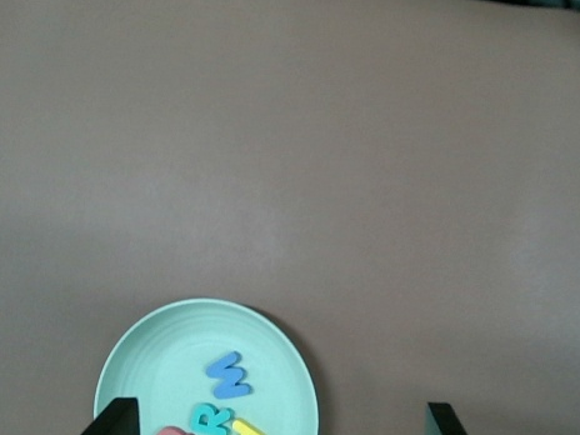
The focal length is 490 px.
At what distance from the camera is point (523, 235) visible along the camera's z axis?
0.408m

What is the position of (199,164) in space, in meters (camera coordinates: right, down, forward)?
(-0.085, -0.050, 0.467)

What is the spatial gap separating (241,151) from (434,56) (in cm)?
19.7

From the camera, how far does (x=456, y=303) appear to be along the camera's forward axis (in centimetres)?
40.9

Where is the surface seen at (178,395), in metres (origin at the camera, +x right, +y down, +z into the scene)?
(-0.101, 0.161, 0.434)

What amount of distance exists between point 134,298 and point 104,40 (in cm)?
26.0

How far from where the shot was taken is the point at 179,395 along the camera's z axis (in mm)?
434

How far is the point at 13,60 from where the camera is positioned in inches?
20.36

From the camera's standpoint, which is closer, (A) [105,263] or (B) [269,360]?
(B) [269,360]

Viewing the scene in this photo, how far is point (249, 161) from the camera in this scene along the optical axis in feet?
1.505

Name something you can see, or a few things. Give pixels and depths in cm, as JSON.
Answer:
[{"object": "blue letter", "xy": [229, 375], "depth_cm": 42.2}]

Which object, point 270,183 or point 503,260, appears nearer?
point 503,260

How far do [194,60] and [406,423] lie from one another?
38.9cm

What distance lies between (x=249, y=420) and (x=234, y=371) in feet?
0.147

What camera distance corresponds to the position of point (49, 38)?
1.686 feet

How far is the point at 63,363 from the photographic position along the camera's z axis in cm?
46.3

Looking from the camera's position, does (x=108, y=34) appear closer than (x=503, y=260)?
No

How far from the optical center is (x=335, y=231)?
0.435 metres
